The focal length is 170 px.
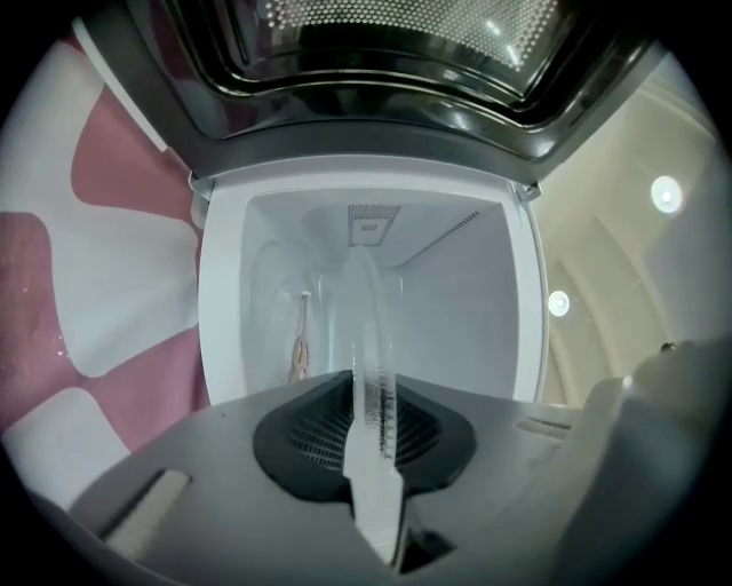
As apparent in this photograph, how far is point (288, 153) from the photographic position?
73 millimetres

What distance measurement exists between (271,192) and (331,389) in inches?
4.67

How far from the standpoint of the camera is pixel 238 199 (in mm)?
87

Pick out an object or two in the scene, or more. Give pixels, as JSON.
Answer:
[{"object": "plate", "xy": [364, 345]}]

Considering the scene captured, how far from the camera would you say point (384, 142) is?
2.83 inches

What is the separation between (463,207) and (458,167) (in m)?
0.031

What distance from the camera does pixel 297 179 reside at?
0.090m

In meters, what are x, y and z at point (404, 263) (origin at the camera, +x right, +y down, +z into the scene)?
(0.080, -0.052, 0.315)

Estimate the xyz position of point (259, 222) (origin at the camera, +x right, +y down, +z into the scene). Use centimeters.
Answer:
(-6.9, -4.7, 10.3)

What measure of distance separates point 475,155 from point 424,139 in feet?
0.110

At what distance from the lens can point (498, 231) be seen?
0.105m

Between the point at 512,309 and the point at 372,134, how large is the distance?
13.7cm

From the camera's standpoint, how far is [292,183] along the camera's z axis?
0.295 feet

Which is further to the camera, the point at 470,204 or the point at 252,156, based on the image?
the point at 470,204

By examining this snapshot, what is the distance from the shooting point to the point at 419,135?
0.067 meters

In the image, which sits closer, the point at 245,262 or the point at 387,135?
the point at 387,135

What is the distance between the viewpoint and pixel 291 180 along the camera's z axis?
9.0cm
